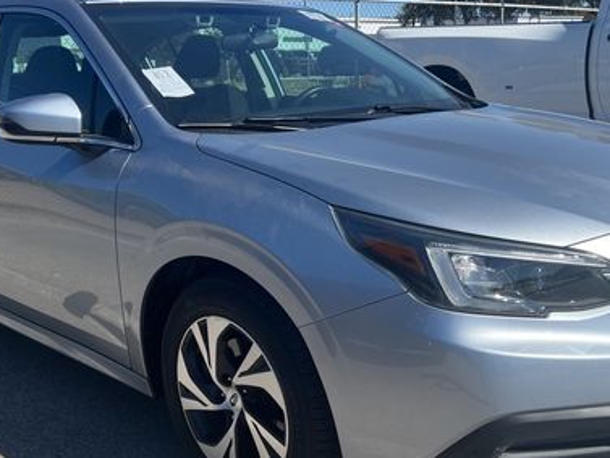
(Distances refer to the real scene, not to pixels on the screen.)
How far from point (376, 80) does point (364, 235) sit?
1.61 meters

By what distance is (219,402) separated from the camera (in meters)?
3.01

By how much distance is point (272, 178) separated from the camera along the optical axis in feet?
9.11

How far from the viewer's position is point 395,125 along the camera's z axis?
3.35 m

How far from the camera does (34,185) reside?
358 centimetres

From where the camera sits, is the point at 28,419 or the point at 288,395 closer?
the point at 288,395

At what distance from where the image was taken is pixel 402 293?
2403 mm

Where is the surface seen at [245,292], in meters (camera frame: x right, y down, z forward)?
(-0.18, 0.19, 2.79)

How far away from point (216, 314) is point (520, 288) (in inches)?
37.7

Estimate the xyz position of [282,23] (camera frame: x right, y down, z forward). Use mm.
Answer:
(-98, -900, 4137)

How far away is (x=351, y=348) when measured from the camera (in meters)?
2.47

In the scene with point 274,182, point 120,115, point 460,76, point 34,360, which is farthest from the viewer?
point 460,76

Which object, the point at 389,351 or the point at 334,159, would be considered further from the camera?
the point at 334,159

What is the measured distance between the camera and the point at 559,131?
11.3 ft

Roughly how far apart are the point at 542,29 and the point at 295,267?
683 cm

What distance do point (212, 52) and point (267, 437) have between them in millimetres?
1583

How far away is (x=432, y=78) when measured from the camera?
4.37 m

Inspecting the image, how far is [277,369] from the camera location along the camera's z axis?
8.77ft

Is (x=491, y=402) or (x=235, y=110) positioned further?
(x=235, y=110)

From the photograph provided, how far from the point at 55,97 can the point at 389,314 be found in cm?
157

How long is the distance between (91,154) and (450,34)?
6.38 m

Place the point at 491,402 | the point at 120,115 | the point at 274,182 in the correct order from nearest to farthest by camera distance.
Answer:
the point at 491,402, the point at 274,182, the point at 120,115

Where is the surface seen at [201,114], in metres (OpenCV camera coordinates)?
(-0.36, -0.40, 3.32)
